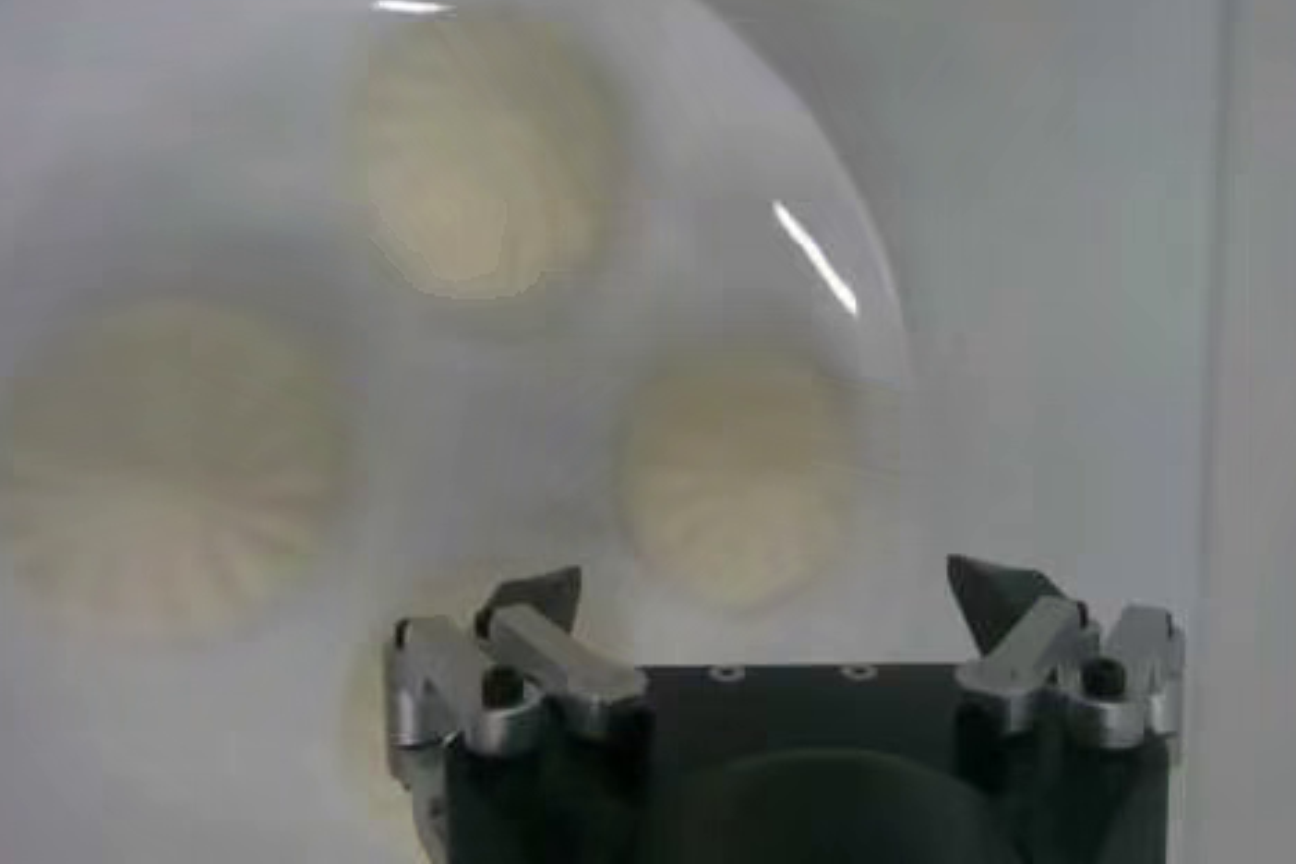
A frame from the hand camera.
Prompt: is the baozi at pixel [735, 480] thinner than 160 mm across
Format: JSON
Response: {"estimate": true}

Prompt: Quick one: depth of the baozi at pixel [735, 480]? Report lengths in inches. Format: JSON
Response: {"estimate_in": 12.0}

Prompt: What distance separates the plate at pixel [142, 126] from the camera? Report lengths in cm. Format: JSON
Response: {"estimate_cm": 23.1}

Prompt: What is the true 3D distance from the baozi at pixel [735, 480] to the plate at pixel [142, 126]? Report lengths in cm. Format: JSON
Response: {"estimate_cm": 19.6}

